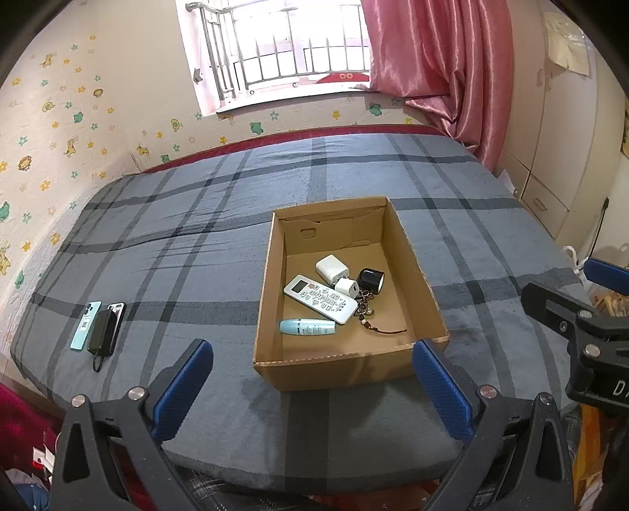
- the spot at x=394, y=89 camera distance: 37.0in
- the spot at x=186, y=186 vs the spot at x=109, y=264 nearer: The spot at x=109, y=264
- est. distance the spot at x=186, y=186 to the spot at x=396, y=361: 37.4in
